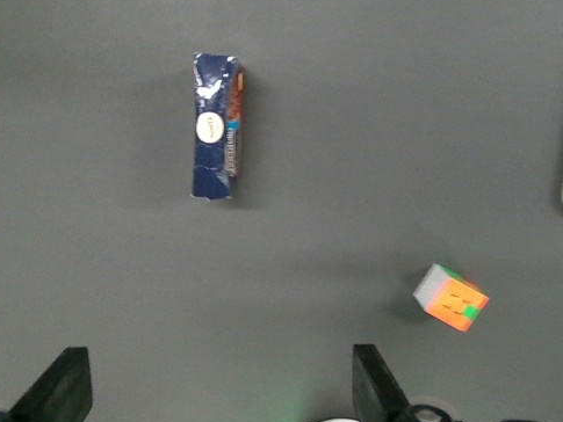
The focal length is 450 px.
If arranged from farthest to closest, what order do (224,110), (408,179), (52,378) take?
(408,179) > (224,110) > (52,378)

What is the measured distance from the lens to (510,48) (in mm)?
543

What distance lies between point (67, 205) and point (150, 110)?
165 mm

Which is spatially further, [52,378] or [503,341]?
[503,341]

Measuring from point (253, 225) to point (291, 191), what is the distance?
6.6cm

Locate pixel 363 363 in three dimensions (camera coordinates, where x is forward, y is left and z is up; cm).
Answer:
(13.6, -2.4, -4.5)

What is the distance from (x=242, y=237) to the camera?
1.919 ft

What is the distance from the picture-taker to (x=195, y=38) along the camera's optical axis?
51.5cm

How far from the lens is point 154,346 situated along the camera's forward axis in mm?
619

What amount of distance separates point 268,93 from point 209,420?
1.546 ft

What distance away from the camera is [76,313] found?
59.9cm

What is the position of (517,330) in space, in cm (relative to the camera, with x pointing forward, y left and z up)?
(64.6, -32.4, -16.6)

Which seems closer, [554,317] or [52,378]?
[52,378]

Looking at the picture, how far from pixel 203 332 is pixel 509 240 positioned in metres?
0.425

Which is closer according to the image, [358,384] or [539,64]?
[358,384]

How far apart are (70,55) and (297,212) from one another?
33.5 centimetres

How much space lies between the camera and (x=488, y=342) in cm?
64.9

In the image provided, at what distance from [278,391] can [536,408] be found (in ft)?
1.232

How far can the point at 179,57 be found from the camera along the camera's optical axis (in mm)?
519

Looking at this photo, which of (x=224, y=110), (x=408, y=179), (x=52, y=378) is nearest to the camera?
(x=52, y=378)

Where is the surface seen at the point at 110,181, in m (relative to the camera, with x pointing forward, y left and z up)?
(0.553, 0.215, 0.037)

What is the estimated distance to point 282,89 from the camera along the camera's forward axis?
1.768 feet

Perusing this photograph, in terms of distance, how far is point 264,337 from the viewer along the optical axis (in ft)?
2.048
